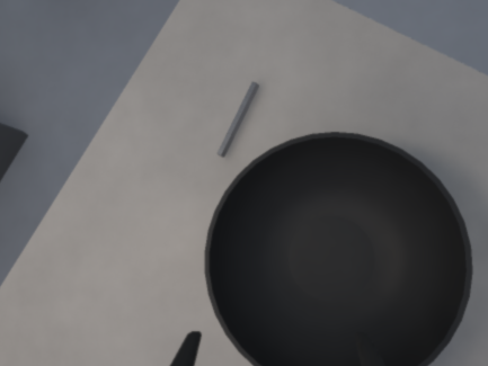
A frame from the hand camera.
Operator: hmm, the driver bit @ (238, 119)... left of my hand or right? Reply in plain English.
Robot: From the hand's current position, the driver bit @ (238, 119) is to the left.
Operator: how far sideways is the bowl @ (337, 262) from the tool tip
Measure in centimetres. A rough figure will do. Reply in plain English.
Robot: The left/right displacement of the bowl @ (337, 262) relative to the tool tip is 4 centimetres to the right.
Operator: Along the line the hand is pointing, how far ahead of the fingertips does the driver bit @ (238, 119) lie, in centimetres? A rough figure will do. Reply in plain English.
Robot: Projected onto the approach axis, the distance from the fingertips to the driver bit @ (238, 119) comes to 15 centimetres.
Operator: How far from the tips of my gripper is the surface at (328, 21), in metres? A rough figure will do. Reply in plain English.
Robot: The gap from the gripper tips to the surface at (328, 21) is around 0.22 metres.
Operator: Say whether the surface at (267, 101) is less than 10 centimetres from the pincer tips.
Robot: Nope.
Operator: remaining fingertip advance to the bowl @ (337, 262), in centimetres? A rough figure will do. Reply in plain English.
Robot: The approach depth from the fingertips to the bowl @ (337, 262) is about 8 centimetres.
